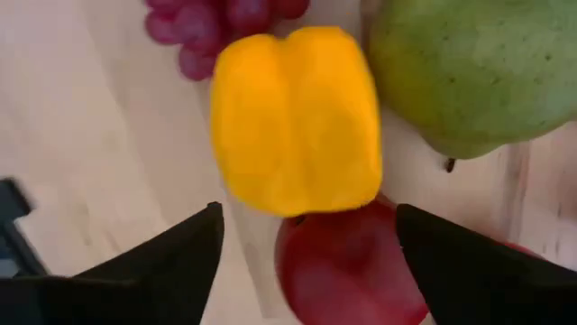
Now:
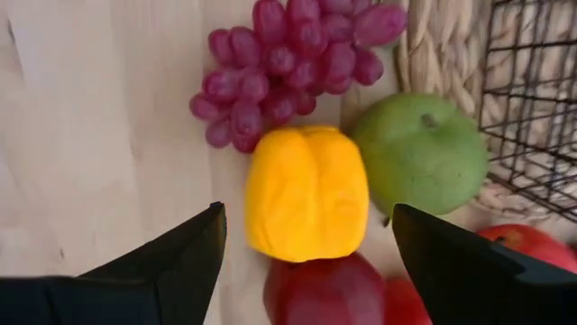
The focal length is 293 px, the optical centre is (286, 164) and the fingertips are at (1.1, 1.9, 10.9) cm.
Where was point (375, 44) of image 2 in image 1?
out of view
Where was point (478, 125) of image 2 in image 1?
out of view
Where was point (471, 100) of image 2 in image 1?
out of view
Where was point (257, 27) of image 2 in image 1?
out of view
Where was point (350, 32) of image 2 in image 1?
out of view
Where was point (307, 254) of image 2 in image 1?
[294, 205]
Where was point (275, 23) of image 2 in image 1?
out of view
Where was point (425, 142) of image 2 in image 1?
[475, 11]
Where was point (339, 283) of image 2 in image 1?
[355, 246]
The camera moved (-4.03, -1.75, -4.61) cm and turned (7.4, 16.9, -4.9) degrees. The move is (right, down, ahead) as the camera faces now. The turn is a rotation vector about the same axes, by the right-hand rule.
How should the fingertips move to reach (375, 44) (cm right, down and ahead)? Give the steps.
In image 1: out of view, so can't triangulate
Depth by eye ≈ 14.6 cm
Right of the camera = (x − centre x) × depth ÷ focal length = (375 − 286) × 14.6 ÷ 293 = 4.4 cm
Down from the camera = (y − centre y) × depth ÷ focal length = (44 − 164) × 14.6 ÷ 293 = -6.0 cm
Offset = (right, down, depth) − fingertips = (4.4, -6.0, 14.6) − (1.1, 1.9, 10.9) = (3.3, -7.9, 3.7) cm
Between the fingers? no
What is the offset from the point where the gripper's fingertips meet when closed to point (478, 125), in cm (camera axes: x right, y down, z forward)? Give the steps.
In image 1: out of view, so can't triangulate
Depth by eye ≈ 22.4 cm
Right of the camera ≈ 14.9 cm
Down from the camera ≈ -3.1 cm
Offset = (right, down, depth) − fingertips = (14.9, -3.1, 22.4) − (1.1, 1.9, 10.9) = (13.8, -5.0, 11.5) cm
Between the fingers? no
